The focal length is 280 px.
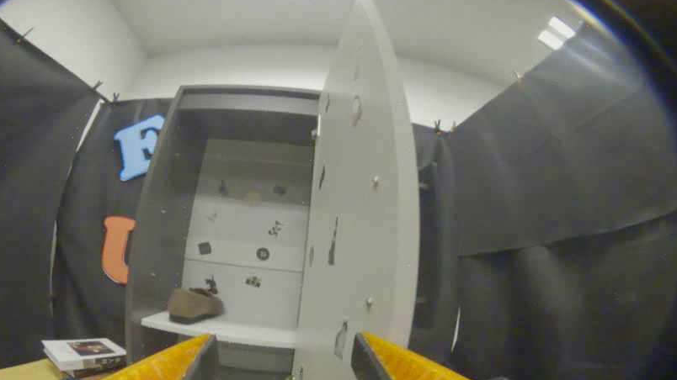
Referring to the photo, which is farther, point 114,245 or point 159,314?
point 114,245

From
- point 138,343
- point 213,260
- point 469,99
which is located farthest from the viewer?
point 469,99

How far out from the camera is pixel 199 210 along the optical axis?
2.452 feet

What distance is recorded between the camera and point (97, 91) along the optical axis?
3.237ft

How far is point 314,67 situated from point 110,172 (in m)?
1.415

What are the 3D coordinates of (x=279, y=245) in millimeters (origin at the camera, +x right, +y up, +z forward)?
(-165, -182, 758)

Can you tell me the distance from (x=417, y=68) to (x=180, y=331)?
2.024m

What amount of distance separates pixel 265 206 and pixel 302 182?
0.472 ft

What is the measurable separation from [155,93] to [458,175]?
1.834 metres

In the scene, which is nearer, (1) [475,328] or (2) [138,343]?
(2) [138,343]

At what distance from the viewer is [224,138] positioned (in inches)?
32.95

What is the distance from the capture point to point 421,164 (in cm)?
122.2

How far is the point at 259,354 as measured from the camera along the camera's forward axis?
0.599 m

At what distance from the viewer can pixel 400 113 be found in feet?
0.638

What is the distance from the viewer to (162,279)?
0.528 m

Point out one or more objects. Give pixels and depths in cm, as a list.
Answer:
- white shelf (233,331): 48.9 cm
- brown shoe (195,304): 48.0 cm
- grey shoe cabinet (166,202): 55.9 cm

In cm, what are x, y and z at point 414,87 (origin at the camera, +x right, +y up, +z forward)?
(49.5, 74.6, 157.4)

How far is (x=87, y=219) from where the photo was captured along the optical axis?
81.4 centimetres
